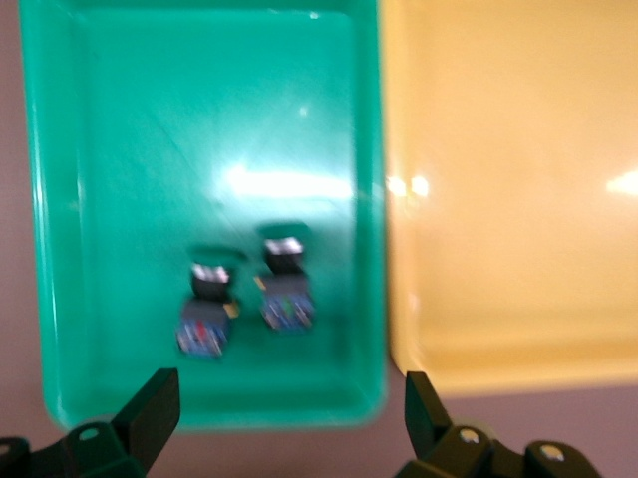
Query: camera to the yellow tray at pixel (518, 198) distance pls
Result: 12.2 inches
Query: How far do the fingertips need to slide left or right to match up with the yellow tray at pixel (518, 198)?
Result: 6.8 inches to the right
Query: image from the wrist: is it up or down to get on the yellow tray at pixel (518, 198)
Result: up
